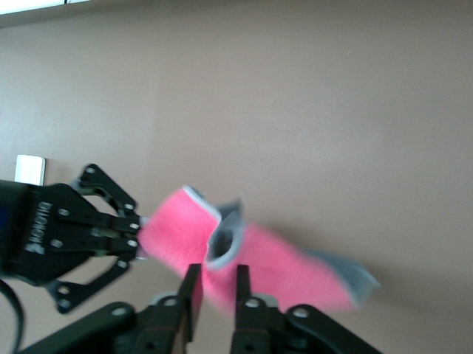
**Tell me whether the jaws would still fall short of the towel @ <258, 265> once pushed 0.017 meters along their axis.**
yes

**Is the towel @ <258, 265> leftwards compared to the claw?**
no

